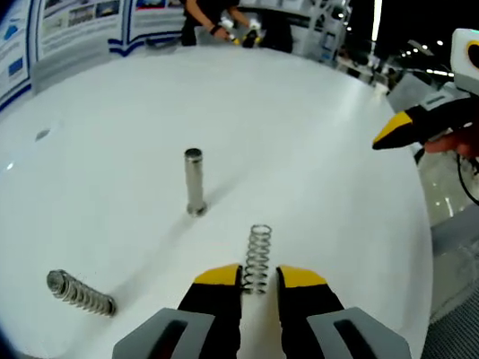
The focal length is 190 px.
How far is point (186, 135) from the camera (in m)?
0.22
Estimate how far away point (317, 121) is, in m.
0.33
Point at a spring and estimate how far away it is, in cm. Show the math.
Location: (257, 253)
Endpoints: (245, 258), (269, 260)
Size in pixels = sqrt((269 - 245)^2 + (260 - 258)^2) = 24 px
Real size: about 1.7 cm
Distance from the camera = focal length * real size / size in pixels = 190 * 1.7 / 24 = 13.5 cm
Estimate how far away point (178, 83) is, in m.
0.36
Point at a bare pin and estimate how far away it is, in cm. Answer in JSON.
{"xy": [195, 181], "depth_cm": 12.3}
